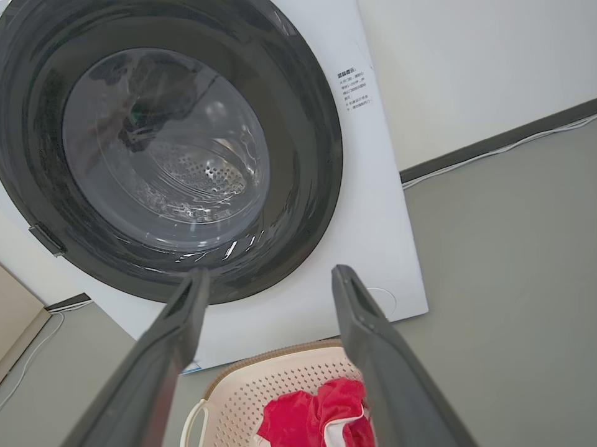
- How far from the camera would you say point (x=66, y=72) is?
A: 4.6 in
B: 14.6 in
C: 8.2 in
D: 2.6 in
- B
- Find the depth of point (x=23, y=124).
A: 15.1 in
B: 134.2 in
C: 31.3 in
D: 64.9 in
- A
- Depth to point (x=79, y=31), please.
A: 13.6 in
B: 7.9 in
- A
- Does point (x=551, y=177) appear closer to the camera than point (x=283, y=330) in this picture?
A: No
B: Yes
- A
